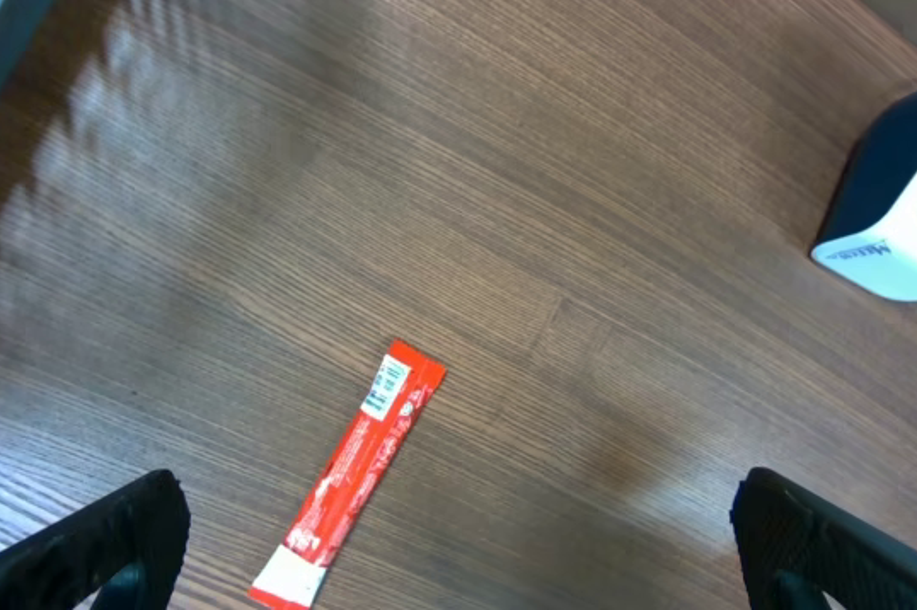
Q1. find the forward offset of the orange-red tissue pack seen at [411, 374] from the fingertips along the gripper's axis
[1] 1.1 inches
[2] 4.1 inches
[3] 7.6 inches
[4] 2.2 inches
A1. 3

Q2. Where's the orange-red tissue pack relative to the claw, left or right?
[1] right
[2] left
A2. 2

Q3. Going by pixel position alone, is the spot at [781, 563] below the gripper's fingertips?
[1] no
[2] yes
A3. 2

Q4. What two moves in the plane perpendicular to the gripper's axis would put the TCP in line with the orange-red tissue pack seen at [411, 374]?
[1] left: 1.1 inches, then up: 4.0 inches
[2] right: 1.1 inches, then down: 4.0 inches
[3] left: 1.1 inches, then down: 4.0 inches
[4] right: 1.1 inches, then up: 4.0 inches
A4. 3

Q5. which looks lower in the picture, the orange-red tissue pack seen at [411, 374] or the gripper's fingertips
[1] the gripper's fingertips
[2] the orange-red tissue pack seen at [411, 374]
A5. 1

